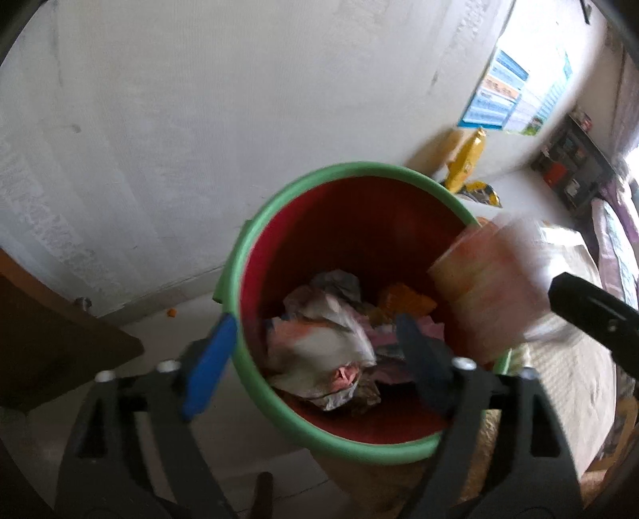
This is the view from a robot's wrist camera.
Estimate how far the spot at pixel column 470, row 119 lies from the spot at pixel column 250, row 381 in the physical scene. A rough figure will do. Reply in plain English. Around 79 centimeters.
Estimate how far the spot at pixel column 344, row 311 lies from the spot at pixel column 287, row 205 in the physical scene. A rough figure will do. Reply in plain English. Around 14 centimeters.
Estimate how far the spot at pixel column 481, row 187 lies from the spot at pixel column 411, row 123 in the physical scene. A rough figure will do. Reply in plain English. Around 46 centimeters.
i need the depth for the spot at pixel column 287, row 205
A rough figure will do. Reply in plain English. The depth is 20 centimeters.
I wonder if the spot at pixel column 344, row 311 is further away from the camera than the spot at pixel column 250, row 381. Yep.
